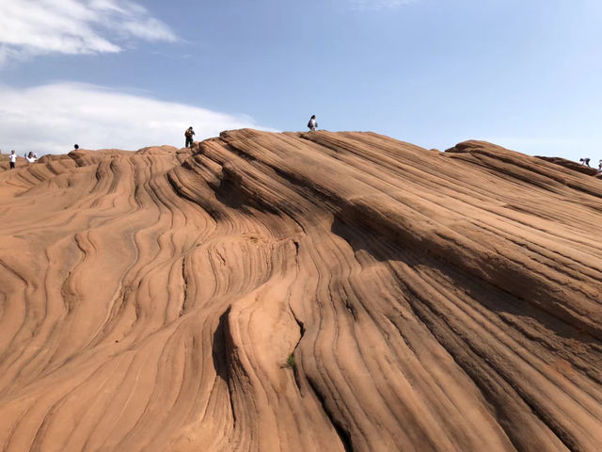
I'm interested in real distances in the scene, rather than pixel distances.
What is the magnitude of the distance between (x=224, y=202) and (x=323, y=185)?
4301mm

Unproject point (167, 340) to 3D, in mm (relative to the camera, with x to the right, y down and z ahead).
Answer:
(-2581, 2216, 8383)

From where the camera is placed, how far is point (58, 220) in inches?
556

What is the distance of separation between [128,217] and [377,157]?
8.92 metres

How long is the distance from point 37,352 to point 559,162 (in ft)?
54.1

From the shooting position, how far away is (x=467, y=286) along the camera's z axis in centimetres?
733

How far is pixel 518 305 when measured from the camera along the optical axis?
6.50 meters

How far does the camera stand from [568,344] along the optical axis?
5664 millimetres

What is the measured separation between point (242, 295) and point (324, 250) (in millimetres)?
2664

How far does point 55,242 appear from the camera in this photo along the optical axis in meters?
12.3

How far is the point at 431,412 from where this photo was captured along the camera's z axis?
5.64 m

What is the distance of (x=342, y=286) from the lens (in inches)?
355

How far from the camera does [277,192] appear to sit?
48.0 feet

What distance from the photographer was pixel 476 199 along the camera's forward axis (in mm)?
11742

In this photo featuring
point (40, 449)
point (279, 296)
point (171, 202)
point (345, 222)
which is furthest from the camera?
point (171, 202)

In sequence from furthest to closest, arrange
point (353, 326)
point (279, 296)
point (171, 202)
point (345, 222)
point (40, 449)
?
point (171, 202) > point (345, 222) > point (279, 296) > point (353, 326) > point (40, 449)

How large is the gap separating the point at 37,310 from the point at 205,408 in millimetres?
5637

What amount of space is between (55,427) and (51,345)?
3.16m

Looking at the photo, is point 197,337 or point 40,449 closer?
point 40,449

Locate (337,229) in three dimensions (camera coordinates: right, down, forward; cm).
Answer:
(101, 9, 1200)

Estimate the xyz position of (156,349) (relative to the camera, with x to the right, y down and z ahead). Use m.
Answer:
(-2.70, 2.31, 8.07)

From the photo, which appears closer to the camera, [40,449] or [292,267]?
[40,449]

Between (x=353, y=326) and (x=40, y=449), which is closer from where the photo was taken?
(x=40, y=449)
